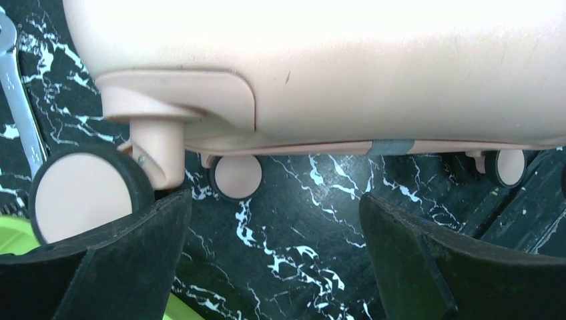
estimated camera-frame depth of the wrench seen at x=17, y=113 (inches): 12
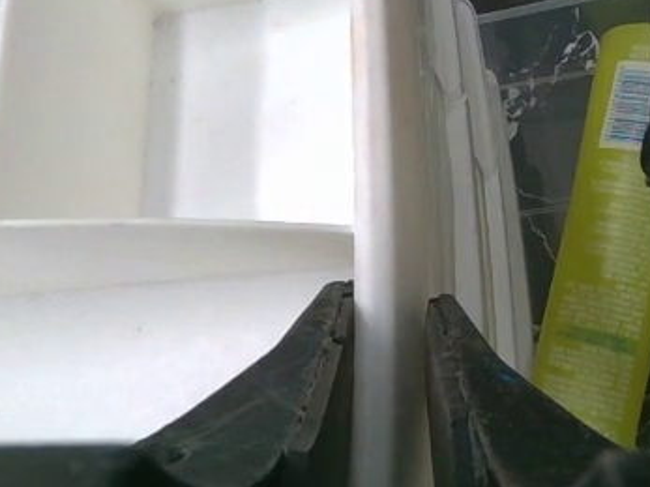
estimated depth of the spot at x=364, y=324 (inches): 5
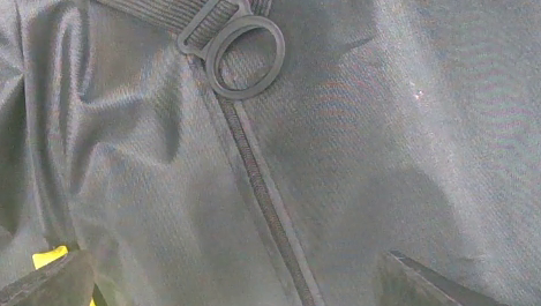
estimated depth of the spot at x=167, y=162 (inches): 8
